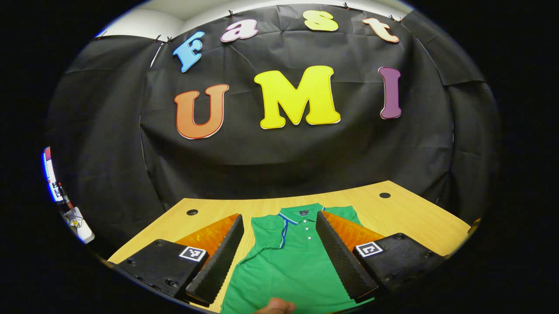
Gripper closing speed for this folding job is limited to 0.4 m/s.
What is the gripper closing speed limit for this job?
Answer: 0.4 m/s.
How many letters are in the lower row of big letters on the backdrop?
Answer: Three letters.
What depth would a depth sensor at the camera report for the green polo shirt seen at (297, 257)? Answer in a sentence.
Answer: The range from the camera to the green polo shirt seen at (297, 257) is 247 millimetres.
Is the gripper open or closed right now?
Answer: The gripper is open, with a wide gap between its jaws.
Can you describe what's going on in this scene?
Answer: A green polo shirt is laid out on a light wooden table, with the two dark jaws of a gripper reaching over it. Behind the table hangs a black cloth decorated with colourful letters reading "Fast UMI". The view is through a round fisheye lens with black corners.
